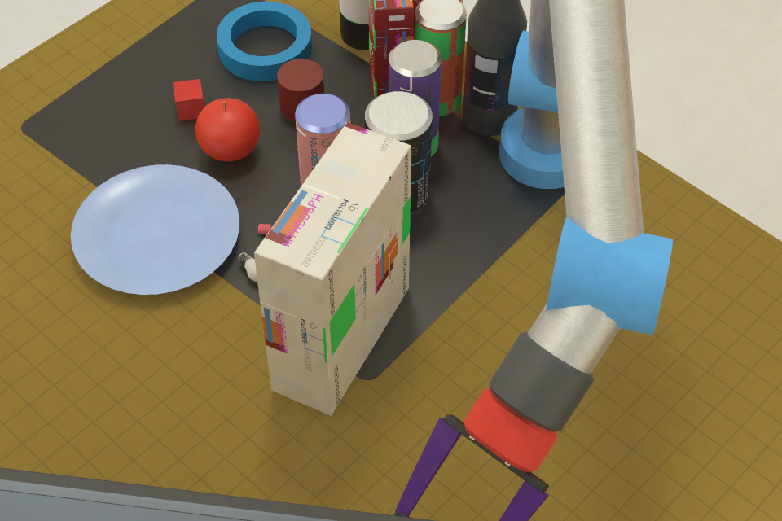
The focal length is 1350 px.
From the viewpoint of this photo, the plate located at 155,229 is 138 centimeters away.
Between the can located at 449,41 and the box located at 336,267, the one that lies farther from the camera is the can.
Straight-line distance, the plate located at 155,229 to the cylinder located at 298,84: 22 centimeters.
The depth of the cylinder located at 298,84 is 144 centimeters.
